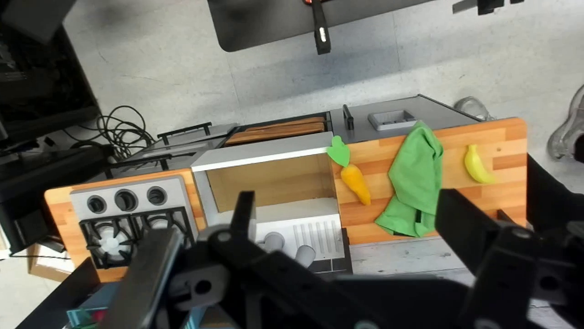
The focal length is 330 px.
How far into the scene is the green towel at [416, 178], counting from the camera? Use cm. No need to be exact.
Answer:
It's roughly 73 centimetres from the lens.
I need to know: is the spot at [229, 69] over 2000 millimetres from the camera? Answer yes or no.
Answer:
No.
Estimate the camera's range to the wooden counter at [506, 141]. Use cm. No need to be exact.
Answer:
Approximately 69 centimetres.
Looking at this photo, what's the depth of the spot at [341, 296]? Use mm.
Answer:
About 77 millimetres.
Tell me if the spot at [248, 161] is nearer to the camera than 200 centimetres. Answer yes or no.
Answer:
Yes.
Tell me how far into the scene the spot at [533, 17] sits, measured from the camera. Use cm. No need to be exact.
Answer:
The depth is 113 centimetres.
